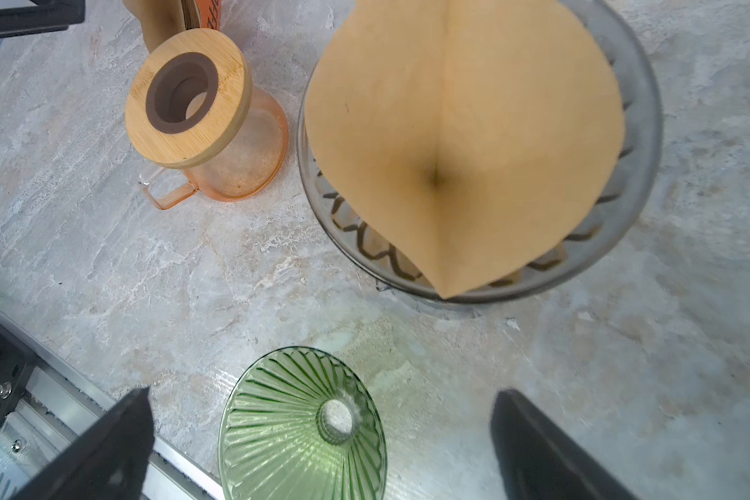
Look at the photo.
Would it be false to say the filter @ column 459, row 111 is to the right of the green cone @ column 298, row 446 from the camera's view? -> no
Subtracting the camera distance of the green cone @ column 298, row 446 from that of the filter @ column 459, row 111, is the result negative or positive? -> negative
Put a dot at the midpoint of the green cone @ column 298, row 446 and the filter @ column 459, row 111: is the green cone @ column 298, row 446 to the dot's right or left? -> left
